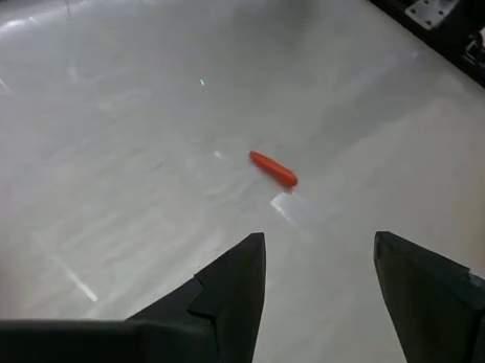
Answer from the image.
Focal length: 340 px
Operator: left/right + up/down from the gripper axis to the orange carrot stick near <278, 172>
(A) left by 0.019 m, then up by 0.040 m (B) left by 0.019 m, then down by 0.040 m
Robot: B
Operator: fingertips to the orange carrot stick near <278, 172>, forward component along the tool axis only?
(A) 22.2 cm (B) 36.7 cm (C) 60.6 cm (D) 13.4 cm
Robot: A
